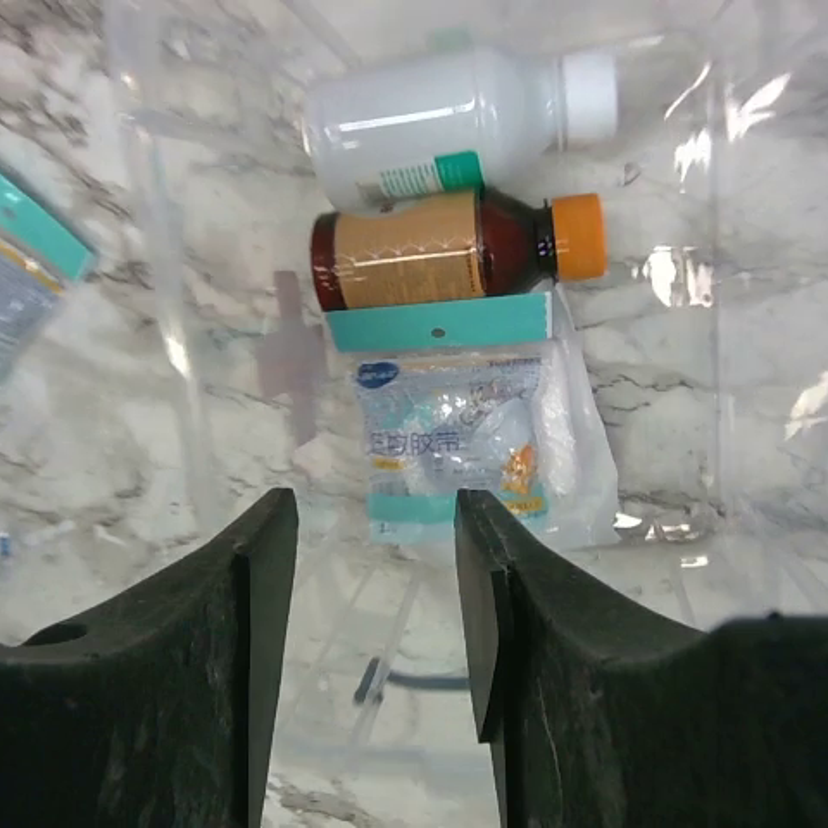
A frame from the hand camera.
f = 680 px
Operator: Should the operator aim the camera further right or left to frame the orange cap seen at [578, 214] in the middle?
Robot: right
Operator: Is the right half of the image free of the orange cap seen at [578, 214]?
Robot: no
